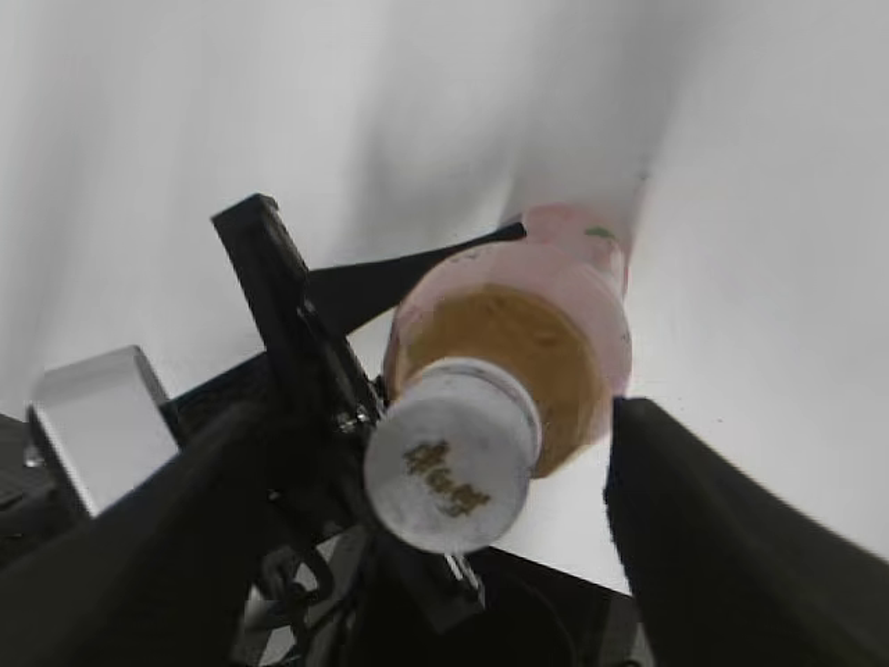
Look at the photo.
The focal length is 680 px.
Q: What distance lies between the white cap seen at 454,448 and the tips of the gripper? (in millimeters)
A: Approximately 4 millimeters.
